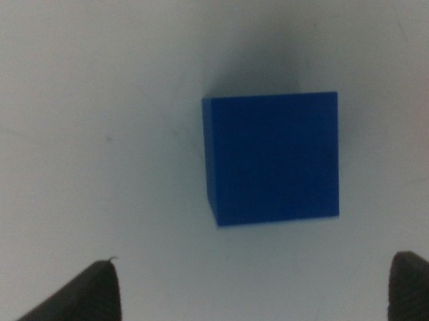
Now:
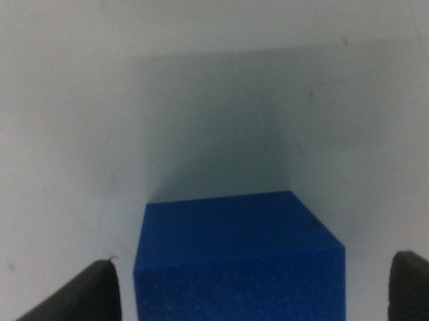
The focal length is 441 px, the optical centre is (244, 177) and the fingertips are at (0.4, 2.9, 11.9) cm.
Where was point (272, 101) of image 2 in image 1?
[288, 29]
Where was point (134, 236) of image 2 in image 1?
[192, 121]
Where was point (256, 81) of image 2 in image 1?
[278, 14]
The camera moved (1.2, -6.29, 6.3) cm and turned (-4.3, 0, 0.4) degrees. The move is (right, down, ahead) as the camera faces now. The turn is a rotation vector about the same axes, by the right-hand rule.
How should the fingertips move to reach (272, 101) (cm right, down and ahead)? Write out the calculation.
In image 1: (288, 29)
Lens distortion: small
Corrected for the turn = (288, 29) rotated by (4.3, 0, -0.4) degrees = (288, -9)
Disparity in y = -9 - 101 = -110 px
Pixels from centre = -9 - 177 = -186 px
Depth = (focal length · move down - pixels from centre · move ahead) / disparity = (441 · (-6.29) - (-186) · 6.3) / (-110) = (-2773.89 - (-1171.8)) / (-110) = -1602.09 / (-110) = 14.6 cm
Right of the camera = (x - centre x) · depth / focal length = (272 - 244) · 14.6 / 441 = 0.9 cm
Down from the camera = (y - centre y) · depth / focal length = (101 - 177) · 14.6 / 441 = -2.5 cm
Offset = (right, down, depth) - fingertips = (0.9, -2.5, 14.6) - (0.4, 2.9, 11.9) = (0.5, -5.4, 2.7) cm
Between the fingers? no
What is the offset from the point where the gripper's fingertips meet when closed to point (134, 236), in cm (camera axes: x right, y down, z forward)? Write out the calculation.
In image 1: (192, 121)
Lens distortion: small
Corrected for the turn = (192, 121) rotated by (4.3, 0, -0.4) degrees = (191, 87)
Disparity in y = 87 - 236 = -149 px
Pixels from centre = 87 - 177 = -90 px
Depth = (focal length · move down - pixels from centre · move ahead) / disparity = (441 · (-6.29) - (-90) · 6.3) / (-149) = (-2773.89 - (-567)) / (-149) = -2206.89 / (-149) = 14.8 cm
Right of the camera = (x - centre x) · depth / focal length = (134 - 244) · 14.8 / 441 = -3.7 cm
Down from the camera = (y - centre y) · depth / focal length = (236 - 177) · 14.8 / 441 = 2.0 cm
Offset = (right, down, depth) - fingertips = (-3.7, 2.0, 14.8) - (0.4, 2.9, 11.9) = (-4.1, -0.9, 2.9) cm
Between the fingers? no
